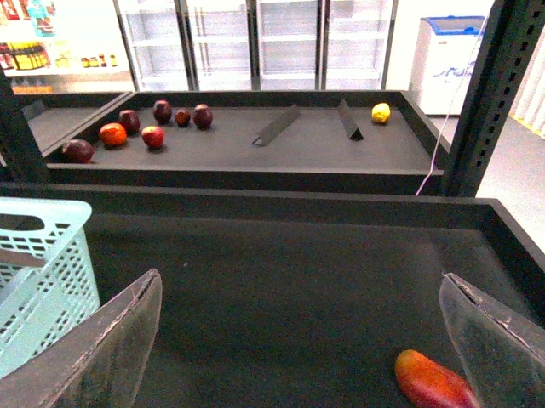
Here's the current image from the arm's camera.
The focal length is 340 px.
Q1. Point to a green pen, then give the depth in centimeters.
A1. not visible

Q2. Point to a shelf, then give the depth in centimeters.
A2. x=255, y=153, 109.7cm

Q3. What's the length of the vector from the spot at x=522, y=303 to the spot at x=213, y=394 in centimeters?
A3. 53.5cm

